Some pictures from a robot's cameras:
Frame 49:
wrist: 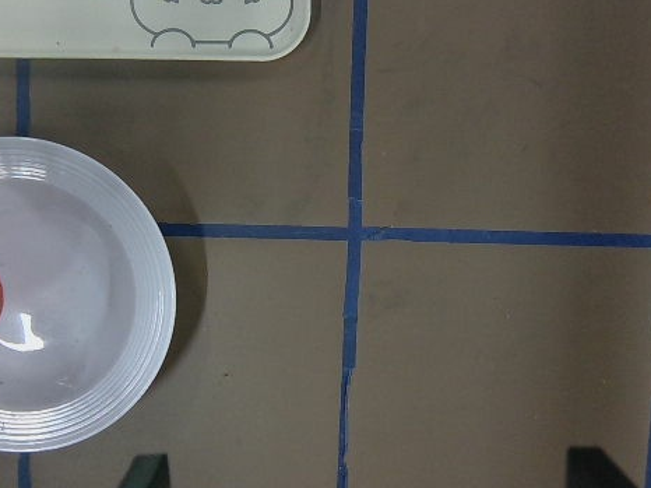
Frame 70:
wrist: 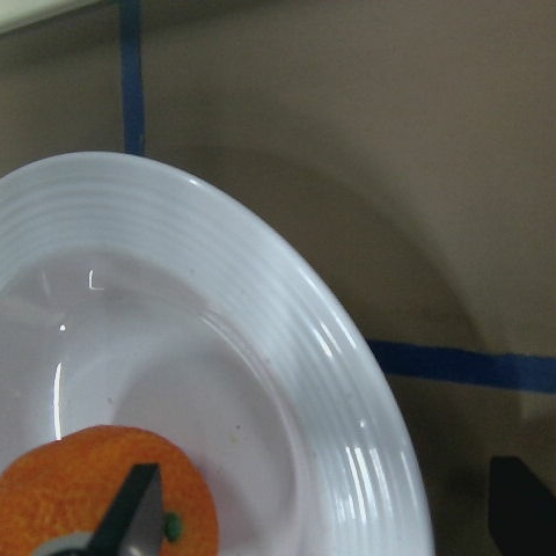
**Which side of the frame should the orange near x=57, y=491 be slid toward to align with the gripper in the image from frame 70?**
right

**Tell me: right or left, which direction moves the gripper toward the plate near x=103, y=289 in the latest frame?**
left

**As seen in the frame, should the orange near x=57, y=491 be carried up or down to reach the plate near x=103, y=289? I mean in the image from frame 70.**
up

